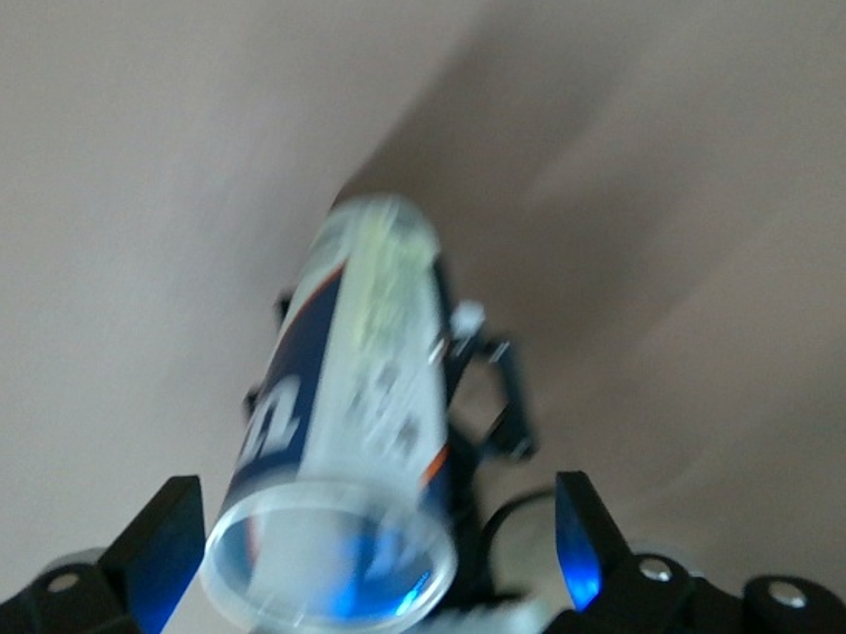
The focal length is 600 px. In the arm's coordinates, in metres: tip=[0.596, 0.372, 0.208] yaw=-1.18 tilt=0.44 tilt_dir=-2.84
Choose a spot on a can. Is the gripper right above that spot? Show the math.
Can: at (387, 255)
Going straight down, the gripper lands at: (410, 176)
Gap right in the image ≈ -0.008 m
Gap up in the image ≈ -0.007 m
Image right, in the arm's axes = (cos(yaw), sin(yaw)) = (cos(-1.18), sin(-1.18)) = (0.381, -0.925)
Image up, in the arm's axes = (-sin(yaw), cos(yaw)) = (0.925, 0.381)
Move = gap right * image right + gap up * image up = -0.008 * (0.381, -0.925) + (-0.007) * (0.925, 0.381) = (-0.010, 0.005) m
Target = tip + move = (0.596, 0.372) + (-0.010, 0.005) = (0.586, 0.377) m
Length of the move = sqrt((-0.010)^2 + 0.005^2) = 0.011 m
Lined up (within 0.02 m)? 0.011 < 0.02, so yes
